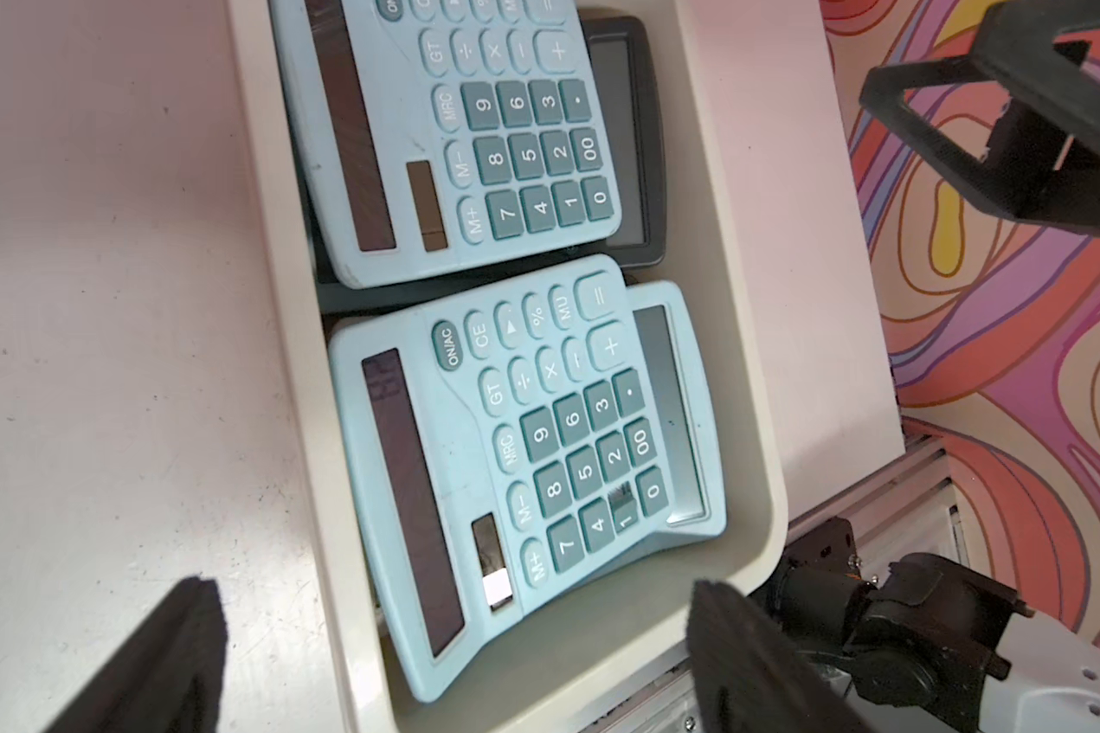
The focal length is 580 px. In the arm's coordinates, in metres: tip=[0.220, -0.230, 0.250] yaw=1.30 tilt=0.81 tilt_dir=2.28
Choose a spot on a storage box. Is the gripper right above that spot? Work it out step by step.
Storage box: at (567, 661)
Where the gripper would land: (333, 518)
Gap right in the image ≈ 0.093 m
Gap up in the image ≈ -0.059 m
Image right, in the arm's axes = (cos(yaw), sin(yaw)) = (cos(1.30), sin(1.30)) = (0.267, 0.964)
Image up, in the arm's axes = (-sin(yaw), cos(yaw)) = (-0.964, 0.267)
Move = gap right × image right + gap up × image up = 0.093 × (0.267, 0.964) + (-0.059) × (-0.964, 0.267) = (0.082, 0.074) m
Target = tip + move = (0.220, -0.230) + (0.082, 0.074) = (0.302, -0.156) m
Distance to move = √(0.082² + 0.074²) = 0.110 m
Lined up (within 0.02 m)? 0.110 ≥ 0.02, so no
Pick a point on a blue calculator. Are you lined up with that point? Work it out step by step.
Blue calculator: at (446, 120)
Where the gripper would land: (333, 518)
Gap right in the image ≈ 0.041 m
Gap up in the image ≈ 0.132 m
Image right, in the arm's axes = (cos(yaw), sin(yaw)) = (cos(1.30), sin(1.30)) = (0.267, 0.964)
Image up, in the arm's axes = (-sin(yaw), cos(yaw)) = (-0.964, 0.267)
Move = gap right × image right + gap up × image up = 0.041 × (0.267, 0.964) + 0.132 × (-0.964, 0.267) = (-0.116, 0.075) m
Target = tip + move = (0.220, -0.230) + (-0.116, 0.075) = (0.104, -0.155) m
Distance to move = √((-0.116)² + 0.075²) = 0.138 m
Lined up (within 0.02 m)? 0.138 ≥ 0.02, so no
